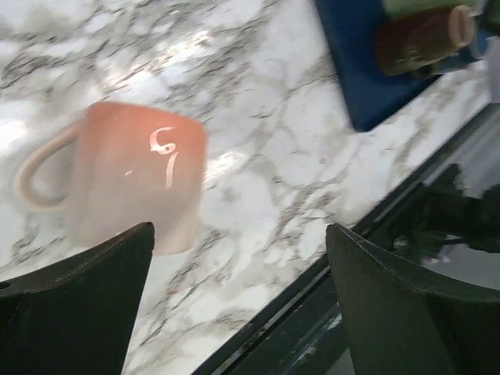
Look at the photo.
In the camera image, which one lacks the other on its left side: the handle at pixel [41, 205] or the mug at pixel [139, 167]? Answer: The handle.
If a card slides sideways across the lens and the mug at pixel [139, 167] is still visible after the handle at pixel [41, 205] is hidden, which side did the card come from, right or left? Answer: Left.
